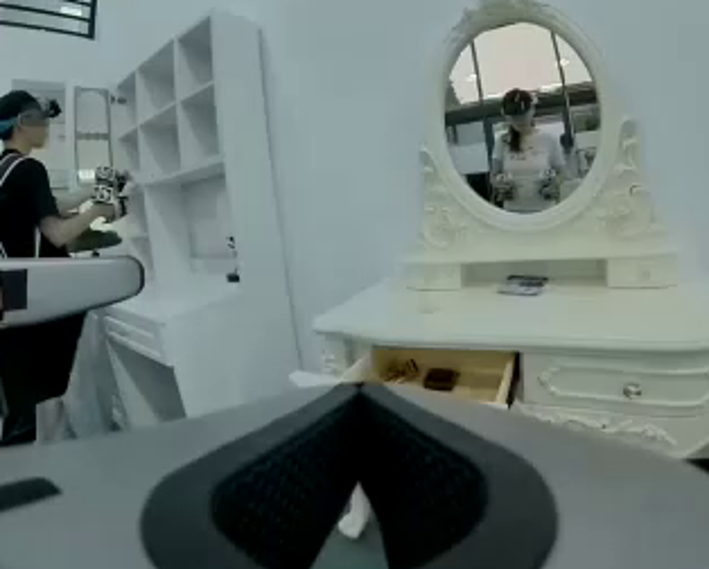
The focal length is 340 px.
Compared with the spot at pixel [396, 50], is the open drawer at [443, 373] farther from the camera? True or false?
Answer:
False.
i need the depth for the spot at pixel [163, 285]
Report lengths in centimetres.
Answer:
Its depth is about 146.5 cm.
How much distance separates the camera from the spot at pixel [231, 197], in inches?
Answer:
Roughly 47.2 in from the viewpoint.
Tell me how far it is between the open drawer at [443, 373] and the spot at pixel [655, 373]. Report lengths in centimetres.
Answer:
My estimate is 42.0 cm.
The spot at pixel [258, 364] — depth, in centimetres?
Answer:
The depth is 137.5 cm.
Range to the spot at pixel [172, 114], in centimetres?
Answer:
About 132.9 cm from the camera.
